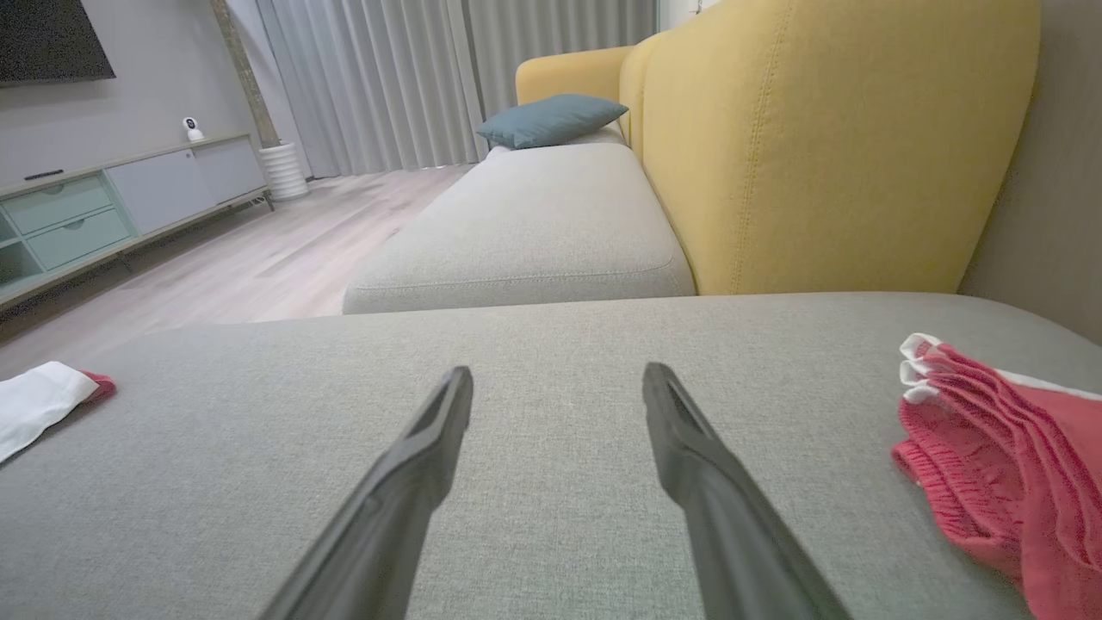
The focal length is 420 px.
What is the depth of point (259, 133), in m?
3.015
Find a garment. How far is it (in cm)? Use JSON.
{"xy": [1012, 506], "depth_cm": 17.9}
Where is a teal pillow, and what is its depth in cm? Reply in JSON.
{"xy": [548, 121], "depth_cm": 157.6}
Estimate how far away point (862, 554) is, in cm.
19.3
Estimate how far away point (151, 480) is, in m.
0.282
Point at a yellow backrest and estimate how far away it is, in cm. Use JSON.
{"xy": [836, 108], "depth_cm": 42.1}
